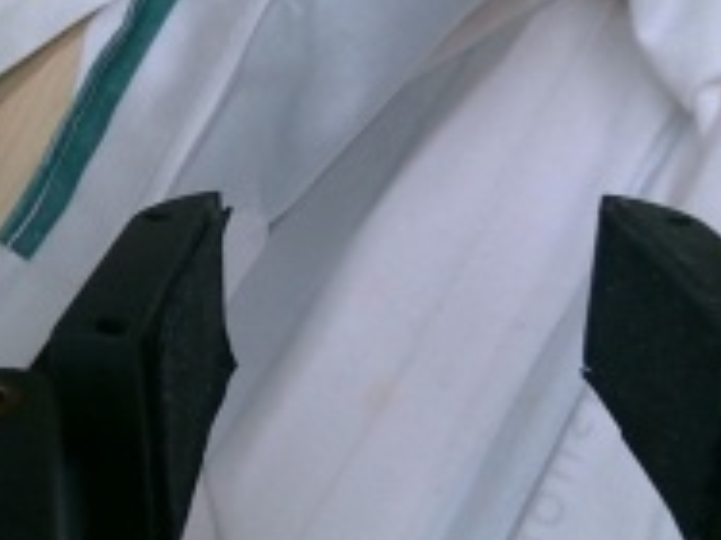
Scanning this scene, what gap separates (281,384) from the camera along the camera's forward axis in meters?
0.263

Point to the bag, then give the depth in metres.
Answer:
(542, 185), 0.258 metres

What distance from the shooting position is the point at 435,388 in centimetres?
25.3

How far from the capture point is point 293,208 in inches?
10.76

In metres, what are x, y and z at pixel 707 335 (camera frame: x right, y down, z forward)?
(0.035, 0.007, 0.084)

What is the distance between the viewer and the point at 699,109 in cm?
23.0

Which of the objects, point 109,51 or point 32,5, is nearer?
point 109,51

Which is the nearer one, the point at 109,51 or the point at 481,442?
the point at 109,51

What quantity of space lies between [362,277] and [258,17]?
8.7 cm

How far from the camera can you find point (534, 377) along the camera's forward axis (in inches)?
9.62

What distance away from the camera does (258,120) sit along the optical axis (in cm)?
23.4

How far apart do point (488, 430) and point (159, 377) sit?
0.586 feet

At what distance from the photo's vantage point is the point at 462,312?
25.5 centimetres

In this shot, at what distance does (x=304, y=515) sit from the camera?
0.253 metres

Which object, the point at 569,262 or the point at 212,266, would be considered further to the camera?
the point at 569,262

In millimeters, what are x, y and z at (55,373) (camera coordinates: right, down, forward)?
(-29, 10, 78)

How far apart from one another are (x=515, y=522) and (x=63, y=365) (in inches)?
6.82

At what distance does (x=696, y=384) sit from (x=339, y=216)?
19.1 cm
